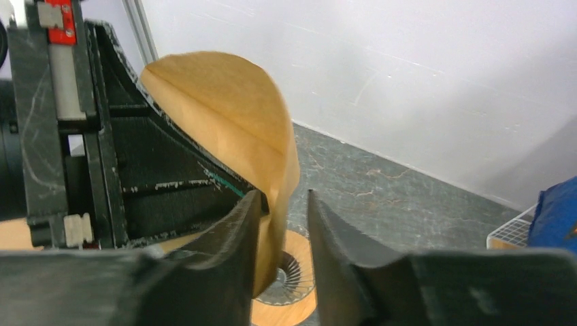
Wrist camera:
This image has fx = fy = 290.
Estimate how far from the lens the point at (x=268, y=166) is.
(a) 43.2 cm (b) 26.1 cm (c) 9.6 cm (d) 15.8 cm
d

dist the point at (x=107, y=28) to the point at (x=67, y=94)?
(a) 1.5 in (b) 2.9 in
a

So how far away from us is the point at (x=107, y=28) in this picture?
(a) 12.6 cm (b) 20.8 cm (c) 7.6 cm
a

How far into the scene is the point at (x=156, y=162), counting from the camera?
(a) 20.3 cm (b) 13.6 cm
b

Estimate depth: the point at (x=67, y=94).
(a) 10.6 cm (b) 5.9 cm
a

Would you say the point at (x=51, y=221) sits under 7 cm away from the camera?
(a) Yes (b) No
b

